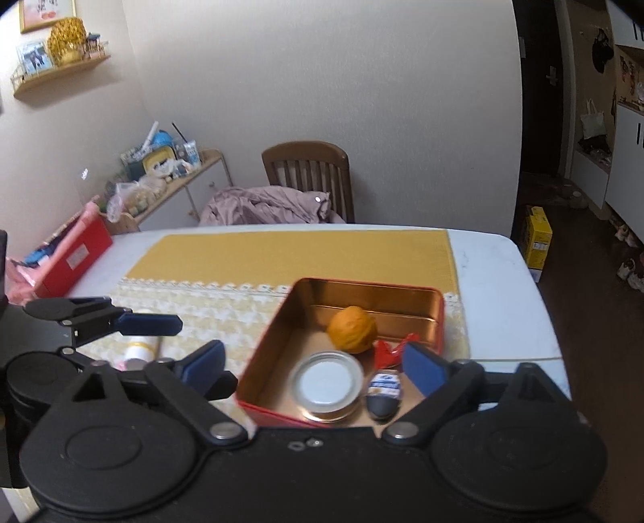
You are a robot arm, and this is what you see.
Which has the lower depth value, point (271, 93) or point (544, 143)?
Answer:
Point (271, 93).
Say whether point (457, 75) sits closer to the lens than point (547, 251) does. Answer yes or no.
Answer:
Yes.
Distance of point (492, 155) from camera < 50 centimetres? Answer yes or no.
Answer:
No.
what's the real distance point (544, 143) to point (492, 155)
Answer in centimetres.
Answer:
190.5 centimetres.
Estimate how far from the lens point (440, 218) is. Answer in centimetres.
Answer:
121.3 centimetres.
